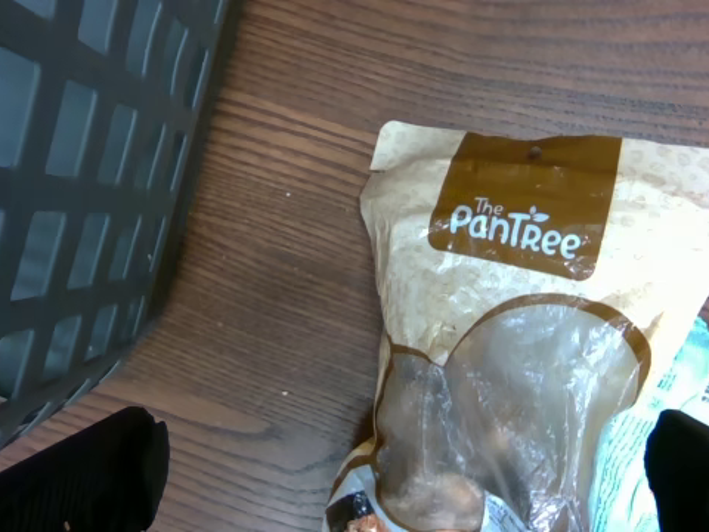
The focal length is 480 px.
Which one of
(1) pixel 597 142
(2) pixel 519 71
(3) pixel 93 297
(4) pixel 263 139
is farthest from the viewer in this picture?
(4) pixel 263 139

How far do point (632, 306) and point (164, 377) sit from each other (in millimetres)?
237

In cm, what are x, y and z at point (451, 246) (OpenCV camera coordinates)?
(4.2, -0.9, 20.5)

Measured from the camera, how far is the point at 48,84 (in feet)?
0.41

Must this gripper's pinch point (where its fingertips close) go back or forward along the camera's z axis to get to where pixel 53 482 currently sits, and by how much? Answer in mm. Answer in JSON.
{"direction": "back", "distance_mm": 25}

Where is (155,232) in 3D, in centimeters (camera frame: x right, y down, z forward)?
(-8.4, -1.4, 21.1)

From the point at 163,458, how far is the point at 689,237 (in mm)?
188

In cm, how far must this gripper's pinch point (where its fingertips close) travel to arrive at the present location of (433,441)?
11.4

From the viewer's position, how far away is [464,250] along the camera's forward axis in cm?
20.3

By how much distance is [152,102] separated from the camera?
0.575ft

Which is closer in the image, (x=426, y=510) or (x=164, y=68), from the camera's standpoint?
(x=164, y=68)

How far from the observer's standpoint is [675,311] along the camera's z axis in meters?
0.17

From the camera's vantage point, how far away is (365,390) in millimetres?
255

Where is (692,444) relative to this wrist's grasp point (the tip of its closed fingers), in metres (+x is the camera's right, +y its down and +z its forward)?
(0.051, -0.004, -0.019)

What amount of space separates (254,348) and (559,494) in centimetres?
16.3

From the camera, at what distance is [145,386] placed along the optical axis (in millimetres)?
274

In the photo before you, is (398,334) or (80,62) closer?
(80,62)

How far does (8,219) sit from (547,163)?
188 millimetres

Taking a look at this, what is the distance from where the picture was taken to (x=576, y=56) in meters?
0.23

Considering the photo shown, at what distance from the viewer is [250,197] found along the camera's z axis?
0.847ft

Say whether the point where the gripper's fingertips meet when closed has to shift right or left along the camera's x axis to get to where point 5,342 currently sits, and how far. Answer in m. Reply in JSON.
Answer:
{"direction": "left", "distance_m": 0.102}

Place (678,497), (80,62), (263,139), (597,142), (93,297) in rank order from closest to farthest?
(678,497), (80,62), (93,297), (597,142), (263,139)

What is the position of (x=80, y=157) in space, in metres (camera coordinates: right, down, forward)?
(-0.079, -0.032, 0.145)

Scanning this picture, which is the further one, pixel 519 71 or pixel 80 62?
pixel 519 71

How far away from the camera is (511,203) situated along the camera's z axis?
0.649 ft

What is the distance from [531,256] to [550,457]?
0.08 m

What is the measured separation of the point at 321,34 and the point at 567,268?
0.17m
